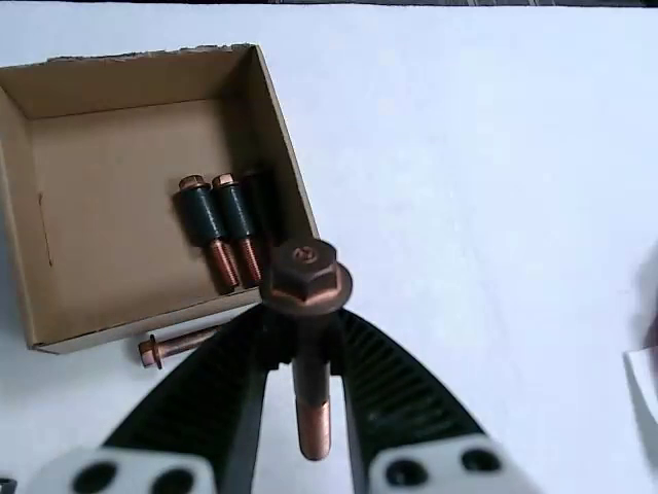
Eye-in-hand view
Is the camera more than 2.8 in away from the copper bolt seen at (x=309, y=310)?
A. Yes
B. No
A
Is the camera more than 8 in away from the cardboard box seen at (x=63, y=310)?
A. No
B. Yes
B
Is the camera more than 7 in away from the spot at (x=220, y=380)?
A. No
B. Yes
A
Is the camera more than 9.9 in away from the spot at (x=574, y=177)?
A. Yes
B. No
A
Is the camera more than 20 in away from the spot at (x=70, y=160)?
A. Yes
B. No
B
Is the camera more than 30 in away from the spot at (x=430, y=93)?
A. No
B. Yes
A
